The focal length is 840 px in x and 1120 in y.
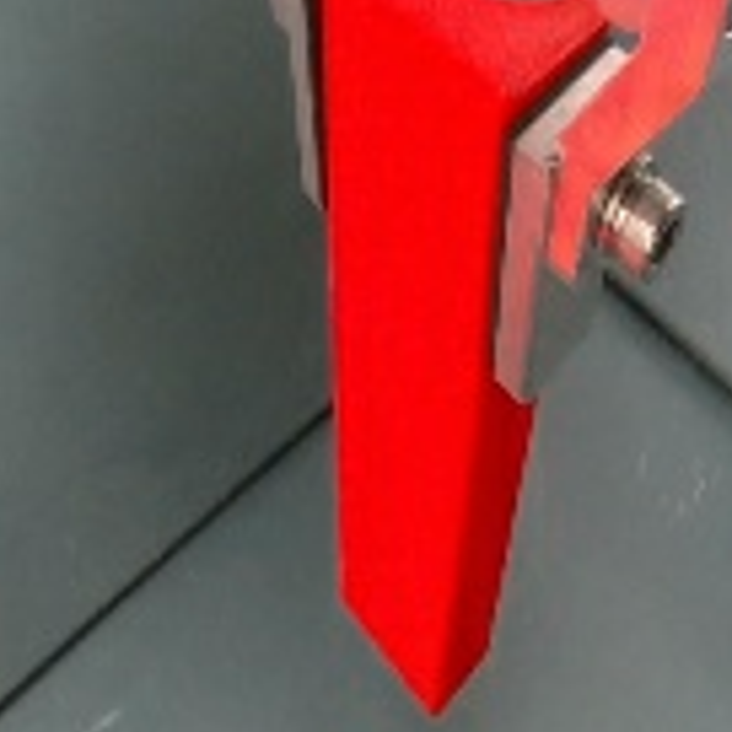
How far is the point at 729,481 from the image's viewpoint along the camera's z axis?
0.360 m

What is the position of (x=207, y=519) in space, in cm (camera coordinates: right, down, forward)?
(-6.6, 4.8, 35.4)

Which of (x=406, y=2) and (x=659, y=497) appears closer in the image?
(x=406, y=2)

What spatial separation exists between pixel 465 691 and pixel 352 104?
0.222 m

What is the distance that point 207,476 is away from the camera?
346 millimetres

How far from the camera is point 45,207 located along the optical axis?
0.315 m

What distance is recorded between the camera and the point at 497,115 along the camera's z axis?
11.2 centimetres

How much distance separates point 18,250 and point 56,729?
0.133 m

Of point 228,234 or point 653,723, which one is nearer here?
point 653,723

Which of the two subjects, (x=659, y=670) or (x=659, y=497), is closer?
(x=659, y=670)

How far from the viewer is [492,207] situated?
4.79 inches

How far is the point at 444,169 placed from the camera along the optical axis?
0.126 metres

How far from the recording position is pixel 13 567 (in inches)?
12.23

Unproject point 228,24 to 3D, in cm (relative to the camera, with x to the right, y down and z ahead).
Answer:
(-5.6, -10.4, 34.9)

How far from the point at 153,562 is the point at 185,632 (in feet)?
0.083

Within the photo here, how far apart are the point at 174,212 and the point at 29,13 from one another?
2.89 inches

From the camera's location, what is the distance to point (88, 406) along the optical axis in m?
0.323

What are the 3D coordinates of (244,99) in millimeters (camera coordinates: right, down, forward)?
(-50, -83, 353)

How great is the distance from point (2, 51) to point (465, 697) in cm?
24.5

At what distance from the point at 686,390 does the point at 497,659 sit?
0.140 metres

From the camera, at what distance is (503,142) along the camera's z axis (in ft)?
0.376

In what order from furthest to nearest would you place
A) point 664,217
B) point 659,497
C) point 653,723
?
point 659,497
point 653,723
point 664,217

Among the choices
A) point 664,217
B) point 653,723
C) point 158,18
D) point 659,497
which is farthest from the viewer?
point 659,497
